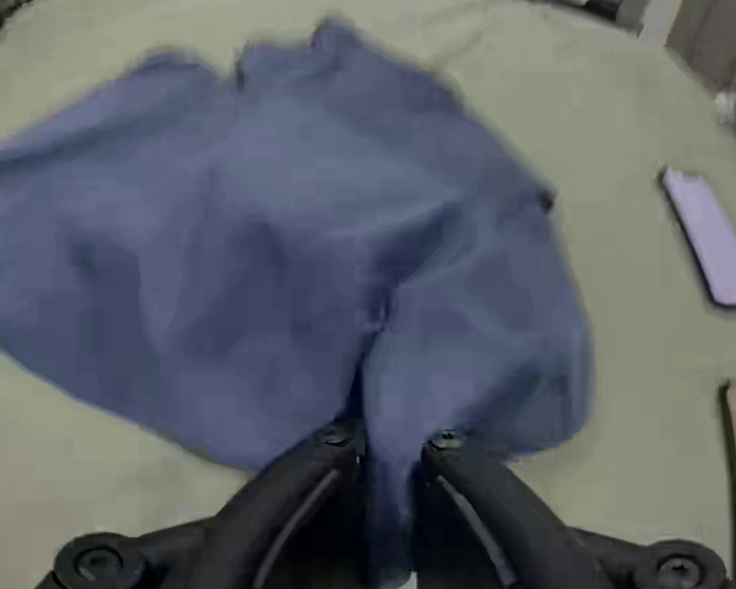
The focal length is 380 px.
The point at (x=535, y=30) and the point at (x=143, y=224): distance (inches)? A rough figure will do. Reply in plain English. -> The Euclidean distance from the point at (x=535, y=30) to the point at (x=143, y=224) measures 23 inches.
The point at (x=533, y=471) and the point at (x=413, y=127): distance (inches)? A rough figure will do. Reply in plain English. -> The Euclidean distance from the point at (x=533, y=471) to the point at (x=413, y=127) measures 8 inches.
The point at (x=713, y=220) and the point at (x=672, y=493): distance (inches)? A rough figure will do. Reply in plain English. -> The Euclidean distance from the point at (x=713, y=220) to the point at (x=672, y=493) measures 10 inches.
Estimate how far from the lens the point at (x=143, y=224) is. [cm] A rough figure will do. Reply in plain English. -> Looking through the camera, the point at (x=143, y=224) is about 16 centimeters away.
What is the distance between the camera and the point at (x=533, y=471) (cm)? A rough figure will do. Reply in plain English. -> Looking through the camera, the point at (x=533, y=471) is about 15 centimeters away.
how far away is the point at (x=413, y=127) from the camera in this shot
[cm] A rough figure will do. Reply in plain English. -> The point at (x=413, y=127) has a depth from the camera of 23 centimeters.
